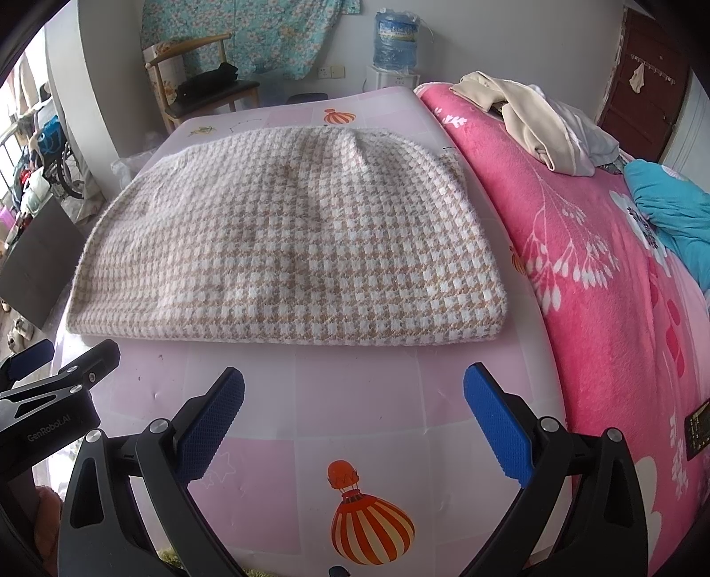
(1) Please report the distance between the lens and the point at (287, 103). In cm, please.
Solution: About 121.6 cm.
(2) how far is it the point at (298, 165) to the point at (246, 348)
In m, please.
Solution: Somewhere around 0.200 m.
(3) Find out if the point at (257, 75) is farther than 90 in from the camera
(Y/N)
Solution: N
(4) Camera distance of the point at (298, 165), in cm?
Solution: Close to 27.6 cm.
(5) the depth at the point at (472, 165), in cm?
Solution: About 34.8 cm.
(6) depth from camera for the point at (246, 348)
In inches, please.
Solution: 8.6 in or so.
